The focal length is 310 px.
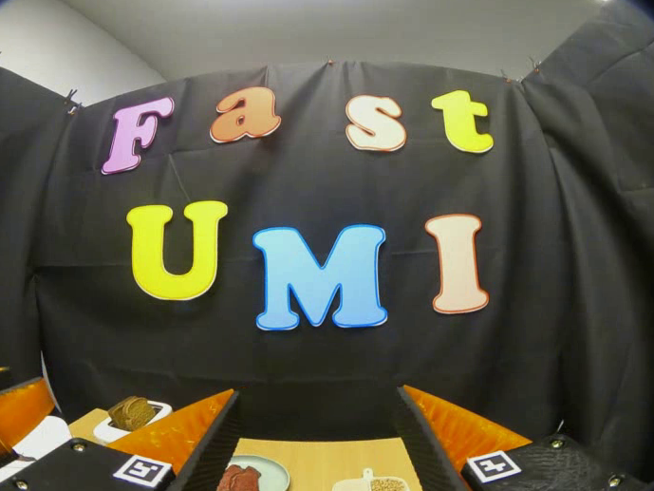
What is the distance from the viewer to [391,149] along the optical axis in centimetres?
88.2

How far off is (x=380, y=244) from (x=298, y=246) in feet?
0.721

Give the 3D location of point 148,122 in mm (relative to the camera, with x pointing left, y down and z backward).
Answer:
(604, -492, -845)

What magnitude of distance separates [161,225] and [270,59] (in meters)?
1.979

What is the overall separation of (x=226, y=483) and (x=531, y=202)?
118.4cm

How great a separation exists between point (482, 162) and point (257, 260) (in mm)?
789

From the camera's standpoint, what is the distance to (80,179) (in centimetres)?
75.3

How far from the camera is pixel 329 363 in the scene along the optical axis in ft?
2.488

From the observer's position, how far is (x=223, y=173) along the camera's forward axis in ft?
2.730

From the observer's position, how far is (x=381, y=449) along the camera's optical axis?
0.574 meters

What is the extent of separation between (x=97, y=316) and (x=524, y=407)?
52.83 inches

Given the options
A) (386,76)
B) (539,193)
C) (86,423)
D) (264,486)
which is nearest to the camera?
(264,486)

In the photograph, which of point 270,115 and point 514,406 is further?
point 270,115

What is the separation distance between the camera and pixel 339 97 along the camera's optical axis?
928 millimetres

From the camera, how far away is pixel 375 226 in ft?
2.720

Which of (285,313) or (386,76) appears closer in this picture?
(285,313)

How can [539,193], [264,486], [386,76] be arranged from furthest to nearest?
1. [386,76]
2. [539,193]
3. [264,486]

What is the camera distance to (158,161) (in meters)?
0.834

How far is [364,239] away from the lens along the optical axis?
0.822 metres

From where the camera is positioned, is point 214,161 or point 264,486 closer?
point 264,486

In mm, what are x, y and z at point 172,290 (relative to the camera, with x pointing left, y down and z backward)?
(429, 136, -765)

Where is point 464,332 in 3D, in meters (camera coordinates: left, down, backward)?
(-0.391, 0.272, -0.769)

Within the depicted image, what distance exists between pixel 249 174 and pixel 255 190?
6.1 cm
